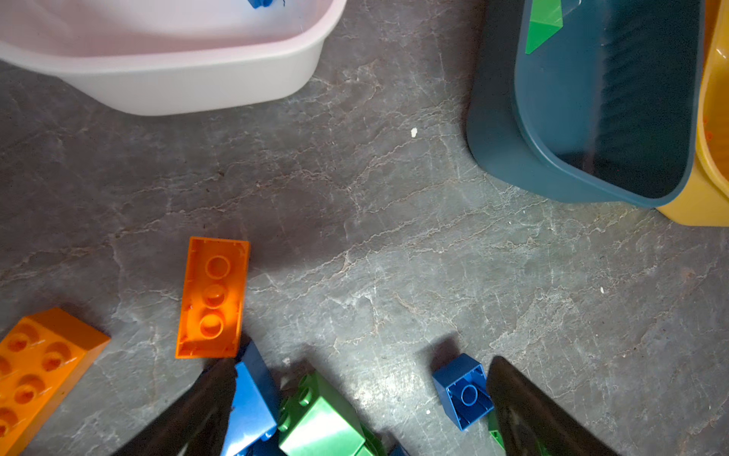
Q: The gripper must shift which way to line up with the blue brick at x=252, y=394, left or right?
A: That's left.
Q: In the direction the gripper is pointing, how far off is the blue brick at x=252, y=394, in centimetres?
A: 2.4 cm or so.
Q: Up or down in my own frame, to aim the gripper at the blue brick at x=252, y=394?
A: The gripper should go down.
